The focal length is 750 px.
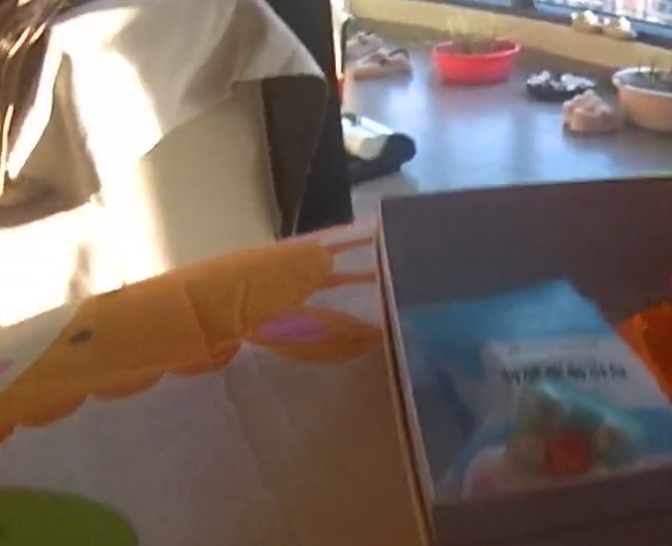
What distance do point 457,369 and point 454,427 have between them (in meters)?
0.03

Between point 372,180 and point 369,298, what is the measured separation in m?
1.60

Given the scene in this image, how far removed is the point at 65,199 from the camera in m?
0.86

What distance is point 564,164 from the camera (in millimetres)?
1969

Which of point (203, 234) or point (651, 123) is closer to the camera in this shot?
point (203, 234)

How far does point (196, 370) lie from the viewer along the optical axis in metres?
0.37

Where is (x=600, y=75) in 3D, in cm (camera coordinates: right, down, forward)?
(89.7, -73.4, 252.7)

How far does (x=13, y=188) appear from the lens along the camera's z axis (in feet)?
2.79

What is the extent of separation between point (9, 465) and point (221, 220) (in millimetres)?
662

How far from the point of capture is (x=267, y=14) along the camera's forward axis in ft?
2.86

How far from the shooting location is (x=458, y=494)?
17.9 centimetres

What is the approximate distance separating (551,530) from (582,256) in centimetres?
19.6

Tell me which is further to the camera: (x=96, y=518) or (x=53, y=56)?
(x=53, y=56)

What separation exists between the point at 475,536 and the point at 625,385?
0.10 meters

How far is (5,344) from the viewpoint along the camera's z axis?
435mm

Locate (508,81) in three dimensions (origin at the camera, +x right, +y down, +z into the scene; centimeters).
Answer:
(61.5, -73.7, 274.9)

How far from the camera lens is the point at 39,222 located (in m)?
0.84

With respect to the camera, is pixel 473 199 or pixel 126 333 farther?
pixel 126 333

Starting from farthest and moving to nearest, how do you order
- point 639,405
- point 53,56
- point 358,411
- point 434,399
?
point 53,56
point 358,411
point 434,399
point 639,405

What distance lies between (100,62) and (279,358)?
57.9 cm

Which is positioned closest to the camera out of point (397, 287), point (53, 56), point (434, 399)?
point (434, 399)

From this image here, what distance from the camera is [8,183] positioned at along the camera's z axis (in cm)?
84.1

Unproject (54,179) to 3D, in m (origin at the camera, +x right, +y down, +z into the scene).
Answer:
(-0.338, -0.122, 0.858)
